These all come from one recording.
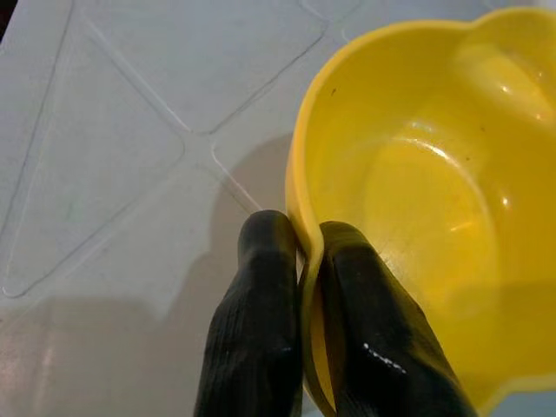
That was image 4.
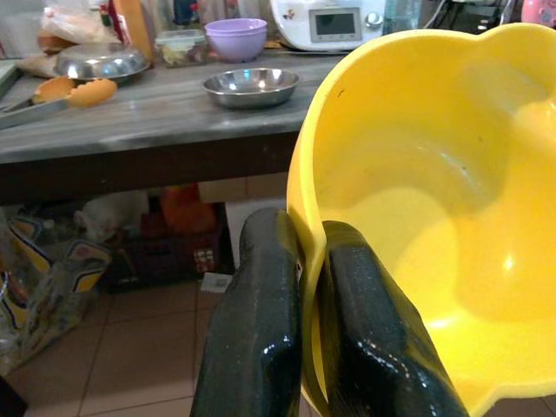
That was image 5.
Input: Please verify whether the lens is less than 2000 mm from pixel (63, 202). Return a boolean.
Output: true
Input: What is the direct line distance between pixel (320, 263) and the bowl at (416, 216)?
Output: 91 mm
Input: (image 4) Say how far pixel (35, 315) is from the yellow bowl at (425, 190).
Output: 155 mm
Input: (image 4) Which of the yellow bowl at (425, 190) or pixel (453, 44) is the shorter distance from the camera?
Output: pixel (453, 44)
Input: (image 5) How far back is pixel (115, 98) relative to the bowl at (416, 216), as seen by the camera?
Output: 470 mm
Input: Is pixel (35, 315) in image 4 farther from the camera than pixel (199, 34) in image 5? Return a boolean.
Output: false
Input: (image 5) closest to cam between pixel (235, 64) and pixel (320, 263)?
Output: pixel (320, 263)
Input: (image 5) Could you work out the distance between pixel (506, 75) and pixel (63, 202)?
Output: 1169 mm
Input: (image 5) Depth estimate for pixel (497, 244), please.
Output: 149 mm
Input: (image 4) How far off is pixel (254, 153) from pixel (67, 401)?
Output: 113 mm
